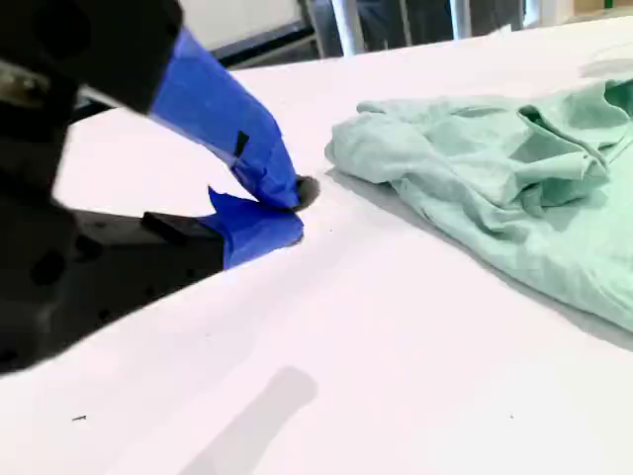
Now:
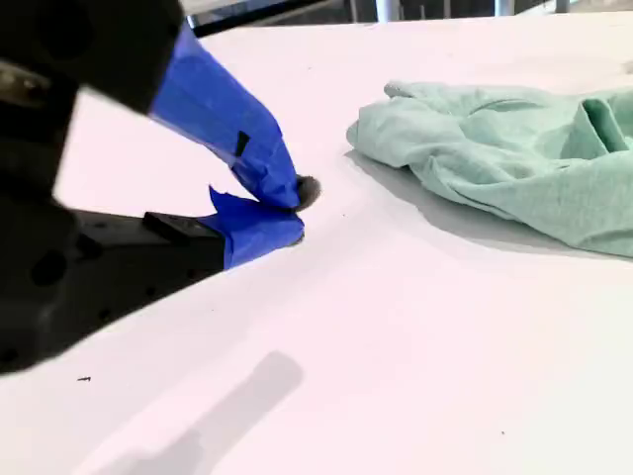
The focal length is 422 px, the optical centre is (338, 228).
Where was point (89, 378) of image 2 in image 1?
[84, 417]
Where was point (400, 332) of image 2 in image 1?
[397, 332]
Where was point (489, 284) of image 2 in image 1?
[478, 276]
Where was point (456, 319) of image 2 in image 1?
[451, 312]
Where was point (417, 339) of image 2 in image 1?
[415, 336]
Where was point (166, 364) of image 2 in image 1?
[163, 391]
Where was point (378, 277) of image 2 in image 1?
[370, 283]
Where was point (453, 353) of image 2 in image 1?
[452, 345]
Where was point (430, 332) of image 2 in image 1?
[427, 327]
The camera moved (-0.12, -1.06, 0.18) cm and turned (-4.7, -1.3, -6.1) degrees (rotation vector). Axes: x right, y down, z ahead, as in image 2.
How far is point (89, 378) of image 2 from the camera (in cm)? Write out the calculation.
In image 1: (84, 417)
Lens distortion: too large to triangulate
Depth: about 16.0 cm
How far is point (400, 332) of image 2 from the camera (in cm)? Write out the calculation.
In image 1: (397, 332)
Lens distortion: too large to triangulate
Depth: about 14.9 cm
